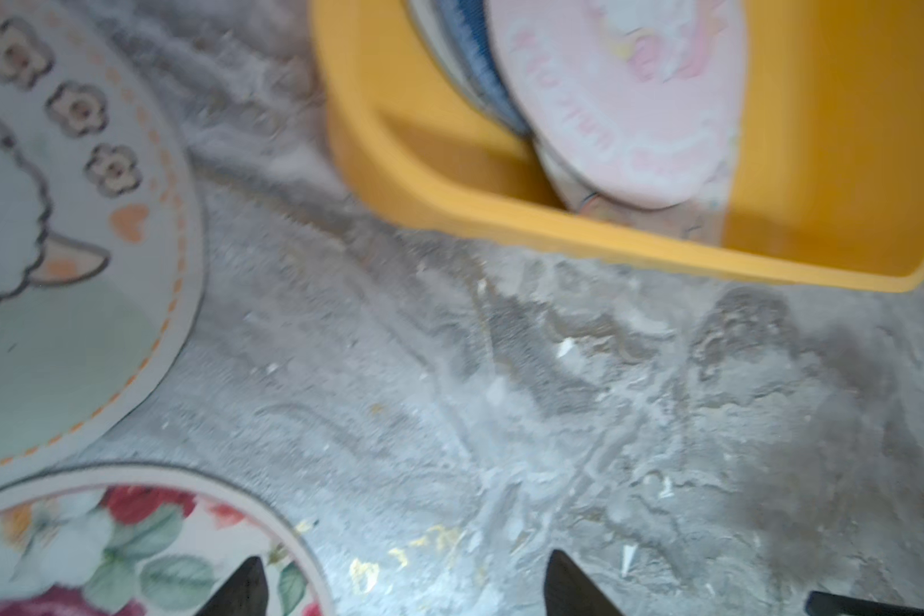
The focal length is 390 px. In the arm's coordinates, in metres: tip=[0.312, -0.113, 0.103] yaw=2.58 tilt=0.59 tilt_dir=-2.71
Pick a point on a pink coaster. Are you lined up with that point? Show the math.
Pink coaster: pixel (623, 75)
Spot straight below the gripper: (343, 466)
Offset right in the picture ≈ 0.140 m
Offset up in the picture ≈ 0.181 m
Picture right, in the arm's axes = (cos(yaw), sin(yaw)) = (cos(2.58), sin(2.58)) = (-0.846, 0.533)
Picture up, in the arm's axes = (-sin(yaw), cos(yaw)) = (-0.533, -0.846)
Move = offset right · picture right + offset up · picture up = 0.140 · (-0.846, 0.533) + 0.181 · (-0.533, -0.846) = (-0.215, -0.079) m
Target = tip + move = (0.312, -0.113) + (-0.215, -0.079) = (0.097, -0.192) m
Length of the move = √((-0.215)² + (-0.079)²) = 0.229 m
Lined up (within 0.02 m)? 0.229 ≥ 0.02, so no
